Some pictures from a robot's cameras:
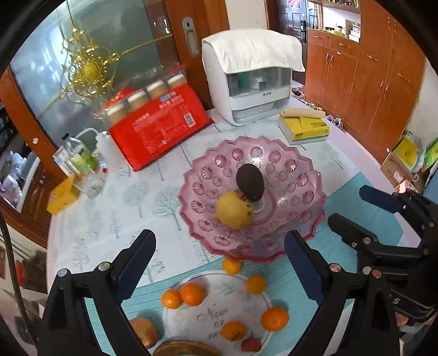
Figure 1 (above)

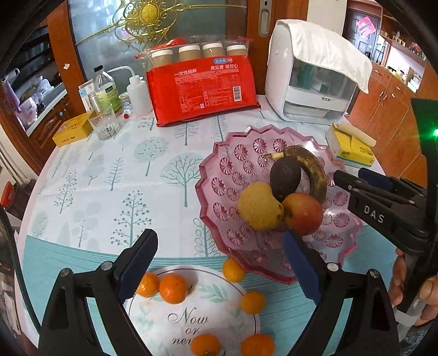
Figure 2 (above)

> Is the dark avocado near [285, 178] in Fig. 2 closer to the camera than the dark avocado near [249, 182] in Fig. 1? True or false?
True
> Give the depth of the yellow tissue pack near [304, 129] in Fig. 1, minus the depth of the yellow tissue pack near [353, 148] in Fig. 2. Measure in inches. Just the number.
3.5
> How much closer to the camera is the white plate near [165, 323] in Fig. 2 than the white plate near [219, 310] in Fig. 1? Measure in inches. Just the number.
2.5
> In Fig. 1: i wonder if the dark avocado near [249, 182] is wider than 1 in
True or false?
True
